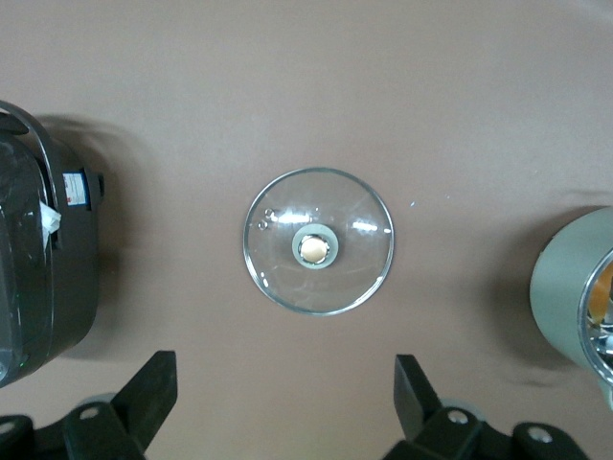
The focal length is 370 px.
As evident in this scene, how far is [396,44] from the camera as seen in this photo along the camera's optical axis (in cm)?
54.8

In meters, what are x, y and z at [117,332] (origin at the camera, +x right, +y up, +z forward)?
(-0.339, -0.173, 0.651)

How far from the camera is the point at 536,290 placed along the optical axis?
0.548 metres

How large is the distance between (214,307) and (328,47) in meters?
0.453

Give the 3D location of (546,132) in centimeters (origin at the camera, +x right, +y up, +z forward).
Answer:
(35.5, 15.2, 55.1)

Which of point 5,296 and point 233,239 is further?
point 233,239

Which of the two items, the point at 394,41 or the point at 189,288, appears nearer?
the point at 394,41

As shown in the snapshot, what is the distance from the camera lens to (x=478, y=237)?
58.0 centimetres

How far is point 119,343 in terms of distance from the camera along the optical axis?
25.73 inches

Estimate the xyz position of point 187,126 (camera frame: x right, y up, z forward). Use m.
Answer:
(-0.195, 0.172, 0.589)

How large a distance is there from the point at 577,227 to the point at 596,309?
0.380 feet

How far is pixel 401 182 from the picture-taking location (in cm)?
57.8

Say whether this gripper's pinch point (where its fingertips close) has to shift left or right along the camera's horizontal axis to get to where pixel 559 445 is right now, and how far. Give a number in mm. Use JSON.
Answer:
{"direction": "right", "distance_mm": 73}

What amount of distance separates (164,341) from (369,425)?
385mm

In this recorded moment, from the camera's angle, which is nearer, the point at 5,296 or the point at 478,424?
the point at 478,424

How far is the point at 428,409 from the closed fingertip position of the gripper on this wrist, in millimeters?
69

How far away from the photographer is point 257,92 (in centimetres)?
57.3

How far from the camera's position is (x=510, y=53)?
53.9 cm

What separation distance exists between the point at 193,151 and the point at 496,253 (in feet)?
1.663

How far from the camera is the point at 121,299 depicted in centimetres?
64.1

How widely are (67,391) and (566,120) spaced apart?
95.2cm

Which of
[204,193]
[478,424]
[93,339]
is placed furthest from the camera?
[93,339]

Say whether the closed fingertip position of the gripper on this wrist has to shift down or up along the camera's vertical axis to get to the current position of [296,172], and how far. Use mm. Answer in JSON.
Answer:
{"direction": "up", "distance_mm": 159}

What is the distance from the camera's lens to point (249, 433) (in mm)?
660

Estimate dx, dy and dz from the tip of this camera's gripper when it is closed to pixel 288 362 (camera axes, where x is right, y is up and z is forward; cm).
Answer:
(-2.5, -15.8, 47.0)

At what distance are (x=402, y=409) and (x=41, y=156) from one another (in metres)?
0.549

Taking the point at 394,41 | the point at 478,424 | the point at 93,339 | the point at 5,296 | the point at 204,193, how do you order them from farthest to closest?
the point at 93,339
the point at 204,193
the point at 394,41
the point at 5,296
the point at 478,424
